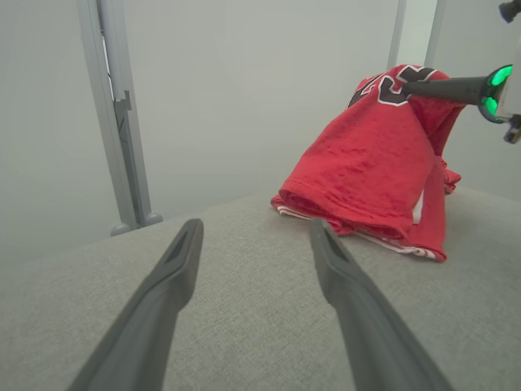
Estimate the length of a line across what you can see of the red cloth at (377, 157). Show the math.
True size ≈ 19.7 cm
Edge pixels: (358, 232), (401, 65)
Size in the image = √((401 − 358)² + (232 − 65)²) = 172 px
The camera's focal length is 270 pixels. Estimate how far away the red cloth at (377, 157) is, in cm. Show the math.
Distance = focal length × true size ÷ size in the image = 270 × 19.7 ÷ 172 = 30.9 cm
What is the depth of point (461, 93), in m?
0.244
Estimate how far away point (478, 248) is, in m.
0.278
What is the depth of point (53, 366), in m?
0.156
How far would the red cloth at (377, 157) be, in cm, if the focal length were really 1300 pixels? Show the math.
Distance = focal length × true size ÷ size in the image = 1300 × 19.7 ÷ 172 = 148.9 cm
